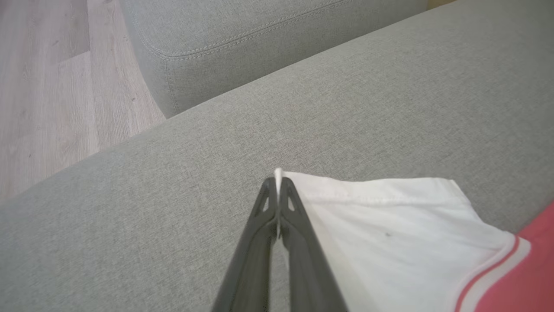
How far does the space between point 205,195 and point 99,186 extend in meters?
0.102

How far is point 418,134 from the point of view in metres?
0.171

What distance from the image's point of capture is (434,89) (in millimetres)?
192

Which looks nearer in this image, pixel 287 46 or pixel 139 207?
pixel 139 207

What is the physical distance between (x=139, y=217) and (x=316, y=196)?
0.137 m

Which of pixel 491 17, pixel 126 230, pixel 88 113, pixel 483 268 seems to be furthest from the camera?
pixel 88 113

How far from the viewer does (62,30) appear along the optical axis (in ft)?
2.855

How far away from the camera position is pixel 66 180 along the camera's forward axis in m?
0.187

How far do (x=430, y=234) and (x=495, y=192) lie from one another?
0.064 metres

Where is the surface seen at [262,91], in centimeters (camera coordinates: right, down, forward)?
(-1.3, -5.8, 21.4)

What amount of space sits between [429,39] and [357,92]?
0.124 metres

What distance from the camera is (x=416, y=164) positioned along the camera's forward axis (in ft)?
0.520

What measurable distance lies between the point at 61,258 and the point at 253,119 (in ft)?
0.622

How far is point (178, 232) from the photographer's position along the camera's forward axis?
0.152m

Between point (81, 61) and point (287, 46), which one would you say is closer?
point (287, 46)

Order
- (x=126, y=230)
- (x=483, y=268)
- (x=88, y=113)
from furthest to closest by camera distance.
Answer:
(x=88, y=113)
(x=126, y=230)
(x=483, y=268)

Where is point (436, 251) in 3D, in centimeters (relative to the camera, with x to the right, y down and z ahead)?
(10.3, 6.6, 12.9)

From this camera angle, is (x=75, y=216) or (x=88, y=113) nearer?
(x=75, y=216)

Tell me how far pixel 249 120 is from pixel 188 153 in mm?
62

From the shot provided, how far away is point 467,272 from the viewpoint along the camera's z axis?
0.122 meters

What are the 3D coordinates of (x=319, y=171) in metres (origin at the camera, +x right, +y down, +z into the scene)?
(0.033, 0.018, 0.163)

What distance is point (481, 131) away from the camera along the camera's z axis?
167 millimetres

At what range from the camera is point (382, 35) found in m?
0.240
